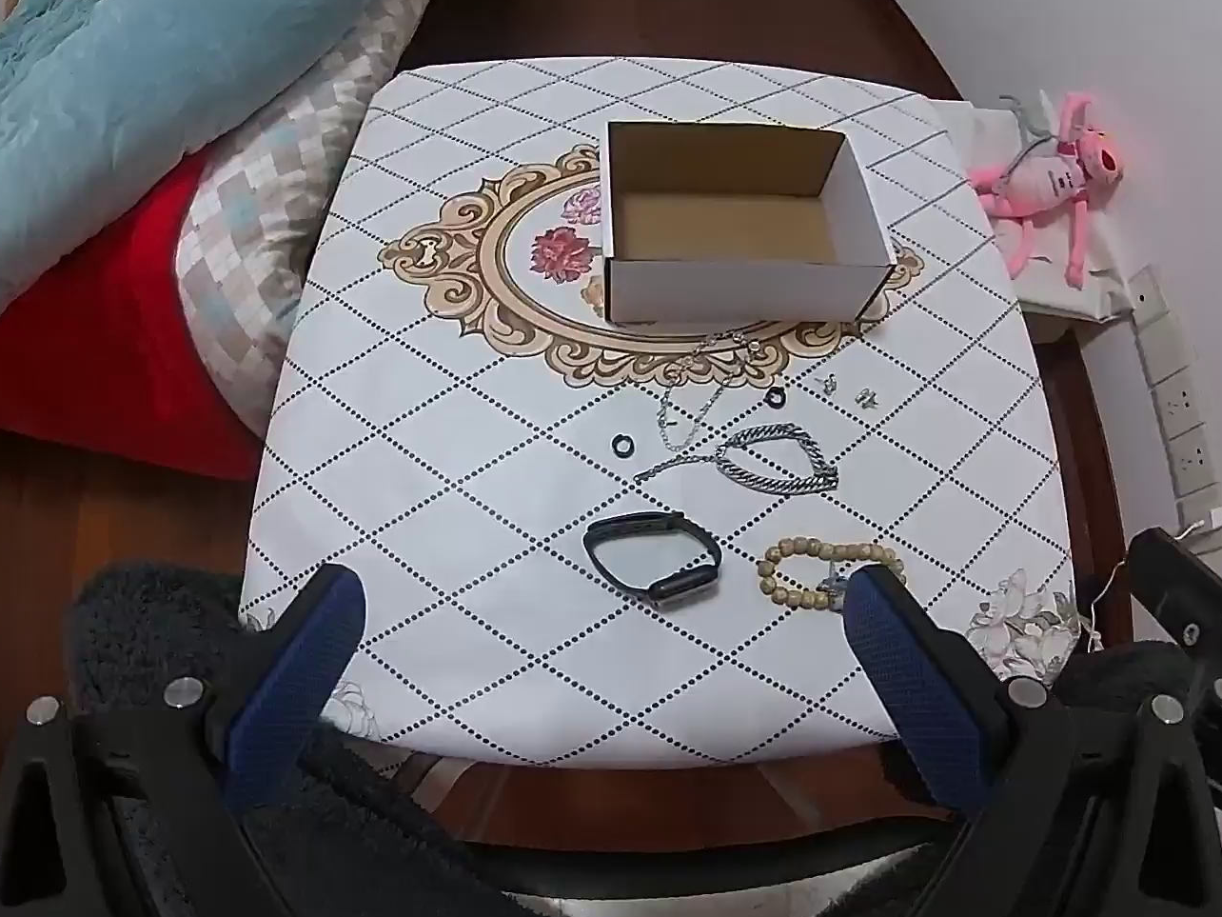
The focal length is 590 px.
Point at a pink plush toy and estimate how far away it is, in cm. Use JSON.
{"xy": [1015, 190], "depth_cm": 72.1}
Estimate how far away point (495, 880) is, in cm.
27.0
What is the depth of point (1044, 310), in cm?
68.5
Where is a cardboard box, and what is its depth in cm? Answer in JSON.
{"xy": [730, 225], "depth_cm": 41.1}
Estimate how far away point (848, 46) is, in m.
1.205
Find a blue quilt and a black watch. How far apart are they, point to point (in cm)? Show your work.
Blue quilt: pixel (180, 14), depth ≈ 33.0 cm
Black watch: pixel (699, 577), depth ≈ 31.1 cm
Difference across the image ≈ 61.1 cm
Depth difference = 33.0 - 31.1 = 1.9 cm
Straight-line distance = √(difference across the image² + depth difference²) = √(61.1² + 1.9²) = 61.1 cm
